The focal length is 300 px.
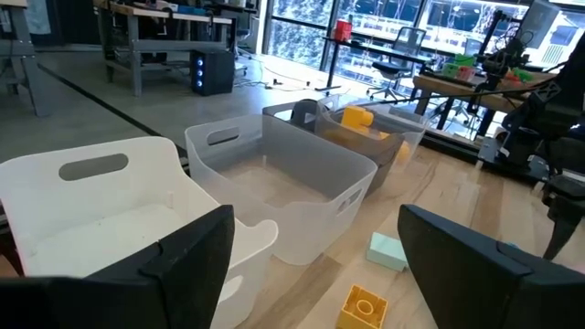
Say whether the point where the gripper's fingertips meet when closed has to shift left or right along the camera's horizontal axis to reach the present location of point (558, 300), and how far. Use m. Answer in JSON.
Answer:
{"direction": "right", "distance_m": 0.035}

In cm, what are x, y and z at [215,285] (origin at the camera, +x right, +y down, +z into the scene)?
(-2.3, 3.5, 8.6)

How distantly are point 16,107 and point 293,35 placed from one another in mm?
3787

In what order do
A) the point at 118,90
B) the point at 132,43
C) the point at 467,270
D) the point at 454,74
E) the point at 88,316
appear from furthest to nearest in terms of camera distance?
the point at 118,90, the point at 132,43, the point at 454,74, the point at 467,270, the point at 88,316

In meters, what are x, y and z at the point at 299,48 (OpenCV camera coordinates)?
(0.085, -1.989, 4.953)

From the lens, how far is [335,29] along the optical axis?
4.445 m

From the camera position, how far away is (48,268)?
0.243m

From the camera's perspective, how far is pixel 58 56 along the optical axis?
4.169 meters

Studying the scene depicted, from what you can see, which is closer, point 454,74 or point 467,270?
point 467,270

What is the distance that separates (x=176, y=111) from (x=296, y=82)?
7.526ft

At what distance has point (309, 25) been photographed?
4.741m

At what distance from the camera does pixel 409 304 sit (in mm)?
275

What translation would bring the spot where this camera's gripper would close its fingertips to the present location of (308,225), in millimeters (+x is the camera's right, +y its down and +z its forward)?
(3, 33, 156)

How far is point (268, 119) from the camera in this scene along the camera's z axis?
0.430 metres

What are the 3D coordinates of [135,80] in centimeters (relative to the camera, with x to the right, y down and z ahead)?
(-173.0, -94.4, 320.4)

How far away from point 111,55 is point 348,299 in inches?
166.58

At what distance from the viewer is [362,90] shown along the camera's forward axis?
457.7 centimetres

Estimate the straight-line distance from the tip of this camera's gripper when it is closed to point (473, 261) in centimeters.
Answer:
5.2

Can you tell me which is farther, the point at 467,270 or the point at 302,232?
the point at 302,232

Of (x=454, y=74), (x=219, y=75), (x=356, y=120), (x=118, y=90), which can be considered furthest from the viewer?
(x=219, y=75)

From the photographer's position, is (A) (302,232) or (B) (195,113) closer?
(A) (302,232)

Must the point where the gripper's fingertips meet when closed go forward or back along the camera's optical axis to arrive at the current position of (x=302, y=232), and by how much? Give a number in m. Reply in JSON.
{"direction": "forward", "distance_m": 0.161}

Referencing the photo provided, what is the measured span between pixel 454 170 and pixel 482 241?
58.5 cm

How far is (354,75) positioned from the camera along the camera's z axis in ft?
15.044

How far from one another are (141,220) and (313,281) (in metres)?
0.190

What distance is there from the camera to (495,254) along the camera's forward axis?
6.7cm

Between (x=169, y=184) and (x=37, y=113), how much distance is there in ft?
9.673
